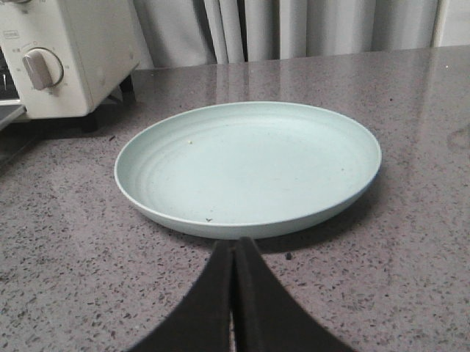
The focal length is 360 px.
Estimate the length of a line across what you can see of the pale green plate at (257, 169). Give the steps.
True span ~ 18.4 cm
Edges: (114, 173), (378, 167)
Span in the image = sqrt((378 - 114)**2 + (173 - 167)**2) = 264 px
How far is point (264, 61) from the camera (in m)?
0.631
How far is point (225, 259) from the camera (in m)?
0.097
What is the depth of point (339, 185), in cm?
26.9
